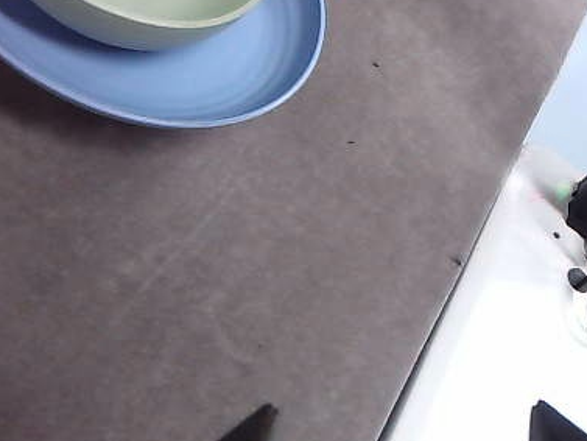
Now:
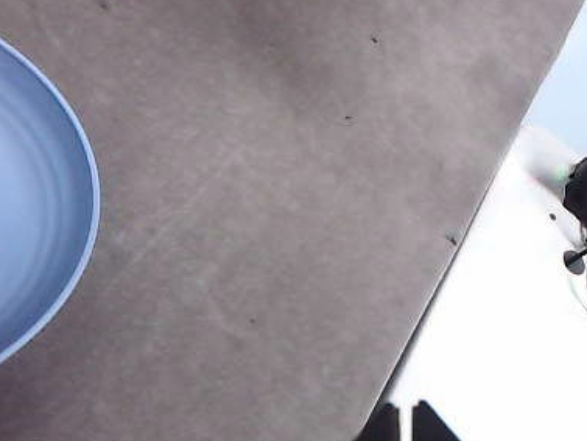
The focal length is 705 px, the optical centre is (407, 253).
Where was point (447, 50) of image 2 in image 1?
[448, 73]
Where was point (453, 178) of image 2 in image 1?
[457, 199]
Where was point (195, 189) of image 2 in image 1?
[201, 217]
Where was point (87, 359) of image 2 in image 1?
[97, 388]
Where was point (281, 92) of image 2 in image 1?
[284, 119]
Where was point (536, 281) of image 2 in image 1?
[541, 299]
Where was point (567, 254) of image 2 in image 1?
[572, 273]
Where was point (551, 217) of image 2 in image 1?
[555, 235]
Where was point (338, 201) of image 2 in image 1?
[343, 225]
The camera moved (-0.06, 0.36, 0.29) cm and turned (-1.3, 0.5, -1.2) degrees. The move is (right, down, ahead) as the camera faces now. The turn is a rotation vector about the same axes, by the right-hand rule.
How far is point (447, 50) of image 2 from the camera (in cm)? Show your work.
Match in image 1: (448, 73)
Lens distortion: small
Corrected for the turn = (448, 73) rotated by (1.3, -0.5, 1.2) degrees = (446, 57)
Parallax in y = 57 - 50 = 7 px, too small to triangulate
Depth: about 55.4 cm
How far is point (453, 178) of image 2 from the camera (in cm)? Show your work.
Match in image 1: (457, 199)
Lens distortion: small
Corrected for the turn = (457, 199) rotated by (1.3, -0.5, 1.2) degrees = (452, 184)
Parallax in y = 184 - 178 = 6 px, too small to triangulate
Depth: about 49.5 cm
